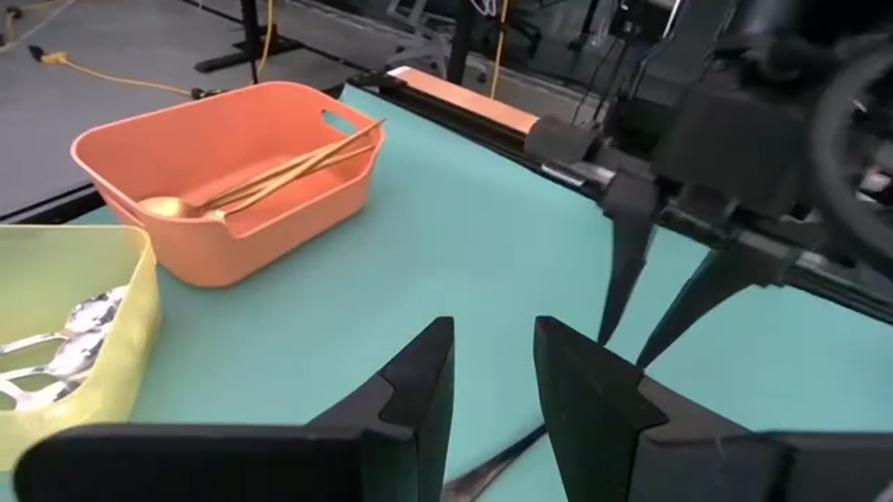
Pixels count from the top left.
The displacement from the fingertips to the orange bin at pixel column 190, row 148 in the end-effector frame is 236 mm left, 10 mm up and 299 mm forward.
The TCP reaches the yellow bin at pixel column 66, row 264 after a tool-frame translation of 255 mm left, 47 mm down and 167 mm forward.
